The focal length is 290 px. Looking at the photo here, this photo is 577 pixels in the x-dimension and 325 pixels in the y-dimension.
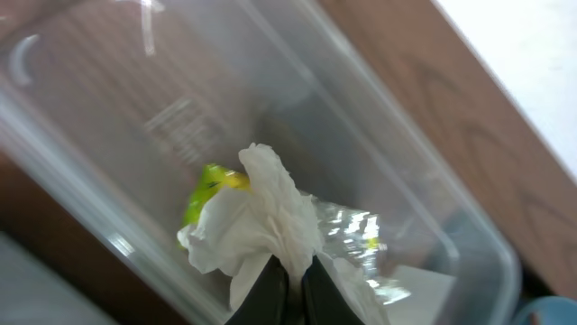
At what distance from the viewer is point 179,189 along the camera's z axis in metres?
0.20

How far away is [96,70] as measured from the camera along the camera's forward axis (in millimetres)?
189

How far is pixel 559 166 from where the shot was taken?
1.273 feet

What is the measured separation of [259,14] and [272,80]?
0.05m

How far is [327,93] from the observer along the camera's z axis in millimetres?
180

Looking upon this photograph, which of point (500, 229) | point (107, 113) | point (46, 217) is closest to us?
point (46, 217)

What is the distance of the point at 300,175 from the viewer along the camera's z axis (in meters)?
0.23

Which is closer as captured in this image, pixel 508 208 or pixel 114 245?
pixel 114 245

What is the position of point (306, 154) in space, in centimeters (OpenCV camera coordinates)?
(1.3, -0.7, 23.8)

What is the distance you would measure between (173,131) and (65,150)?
0.06 meters

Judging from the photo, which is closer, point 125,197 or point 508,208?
point 125,197

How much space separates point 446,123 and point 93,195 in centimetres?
32.8

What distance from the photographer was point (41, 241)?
0.533 ft

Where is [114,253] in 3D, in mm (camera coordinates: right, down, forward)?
(-107, 54, 175)

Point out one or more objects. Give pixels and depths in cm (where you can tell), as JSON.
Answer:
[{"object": "yellow-green wrapper", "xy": [203, 189], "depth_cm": 19.6}, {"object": "clear box", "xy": [180, 99]}, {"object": "crumpled white tissue", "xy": [261, 212]}]

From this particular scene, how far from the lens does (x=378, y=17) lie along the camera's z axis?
1.002ft

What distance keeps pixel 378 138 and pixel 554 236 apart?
0.34 metres

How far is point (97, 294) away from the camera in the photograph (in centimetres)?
16.8
